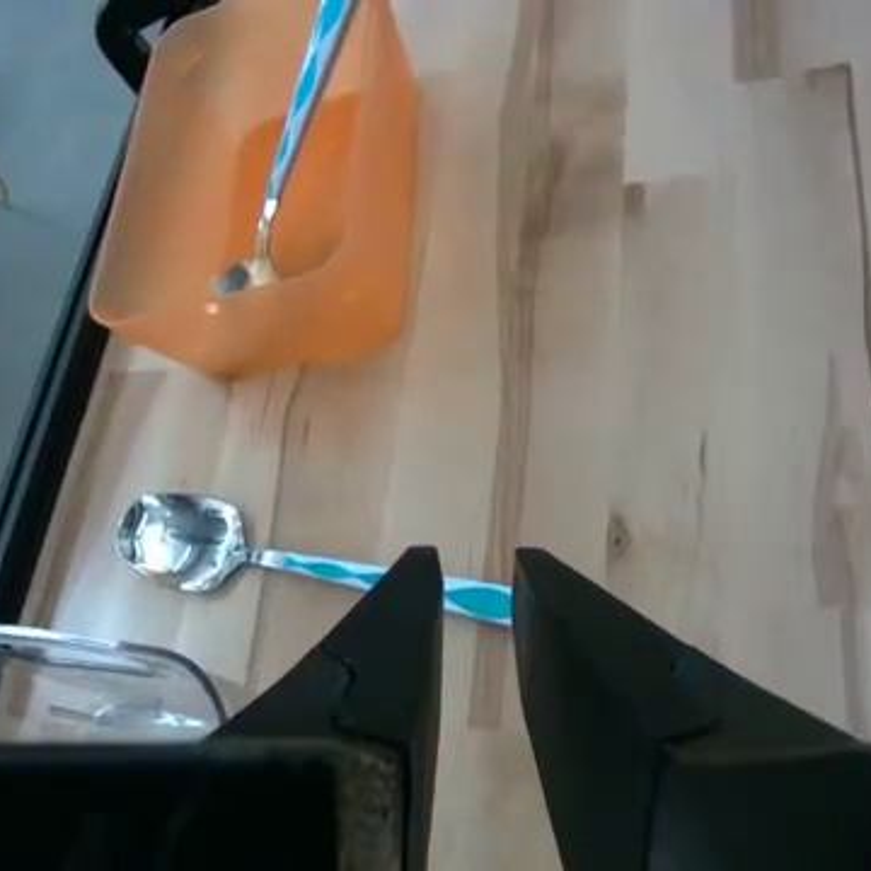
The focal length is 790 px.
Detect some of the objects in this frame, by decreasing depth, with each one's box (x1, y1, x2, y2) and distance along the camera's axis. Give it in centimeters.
orange plastic container: [90, 0, 419, 377], 42.6 cm
silver spoon: [218, 0, 356, 293], 35.4 cm
shiny metal object: [116, 494, 249, 593], 32.2 cm
silver spoon: [116, 494, 513, 627], 32.2 cm

